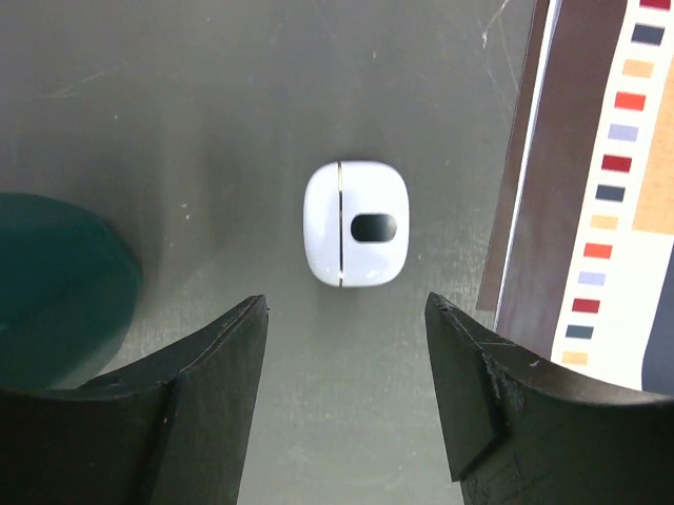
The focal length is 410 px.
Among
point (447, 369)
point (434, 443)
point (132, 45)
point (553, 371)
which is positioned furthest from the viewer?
point (434, 443)

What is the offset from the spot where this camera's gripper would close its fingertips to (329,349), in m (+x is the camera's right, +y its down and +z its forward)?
(-0.007, 0.028, 0.053)

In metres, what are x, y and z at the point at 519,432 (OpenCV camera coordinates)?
(0.030, 0.030, 0.069)

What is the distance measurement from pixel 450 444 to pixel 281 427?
118 millimetres

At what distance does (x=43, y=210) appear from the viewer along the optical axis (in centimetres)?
14.6

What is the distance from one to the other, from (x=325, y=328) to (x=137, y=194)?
0.107m

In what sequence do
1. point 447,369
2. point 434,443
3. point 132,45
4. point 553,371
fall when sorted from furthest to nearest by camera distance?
point 434,443
point 132,45
point 447,369
point 553,371

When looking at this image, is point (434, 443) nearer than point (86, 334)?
No

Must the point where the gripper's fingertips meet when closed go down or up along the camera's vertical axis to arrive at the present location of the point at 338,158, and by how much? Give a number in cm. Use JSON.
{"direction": "up", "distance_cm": 6.2}

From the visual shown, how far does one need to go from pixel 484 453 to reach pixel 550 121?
158mm

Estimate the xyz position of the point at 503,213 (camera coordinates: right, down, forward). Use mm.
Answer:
(76, -19, 193)

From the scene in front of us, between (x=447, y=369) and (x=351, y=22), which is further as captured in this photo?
(x=351, y=22)

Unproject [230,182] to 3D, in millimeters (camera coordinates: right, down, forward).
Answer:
(-51, -32, 185)

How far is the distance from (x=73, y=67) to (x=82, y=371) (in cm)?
12.8

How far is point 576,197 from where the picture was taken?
193mm

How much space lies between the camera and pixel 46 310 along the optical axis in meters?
0.111

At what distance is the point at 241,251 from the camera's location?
19.1 centimetres

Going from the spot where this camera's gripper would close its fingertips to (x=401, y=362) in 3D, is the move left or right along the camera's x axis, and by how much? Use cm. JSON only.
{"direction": "right", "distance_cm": 2.9}

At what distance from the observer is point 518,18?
0.178 metres

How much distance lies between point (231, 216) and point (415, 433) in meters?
0.145

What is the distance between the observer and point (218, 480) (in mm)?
97

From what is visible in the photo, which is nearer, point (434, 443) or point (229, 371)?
point (229, 371)

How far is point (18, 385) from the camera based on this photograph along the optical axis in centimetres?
10.0

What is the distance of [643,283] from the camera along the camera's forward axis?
0.203m

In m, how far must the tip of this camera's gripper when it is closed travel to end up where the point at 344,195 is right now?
0.046

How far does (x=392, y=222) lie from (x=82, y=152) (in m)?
0.139

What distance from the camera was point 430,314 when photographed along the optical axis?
147 millimetres
